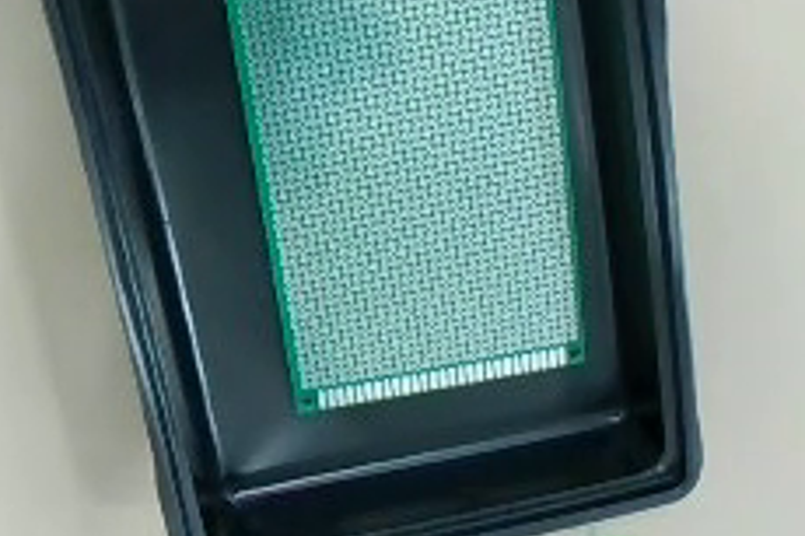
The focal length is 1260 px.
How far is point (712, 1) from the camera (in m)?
0.303
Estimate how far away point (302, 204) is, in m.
0.315
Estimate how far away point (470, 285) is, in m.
0.322
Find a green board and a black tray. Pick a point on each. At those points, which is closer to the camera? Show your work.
Green board: pixel (393, 64), depth ~ 30.4 cm
Black tray: pixel (278, 488), depth ~ 33.6 cm
Comparison: 30.4 < 33.6
Closer to the camera: green board
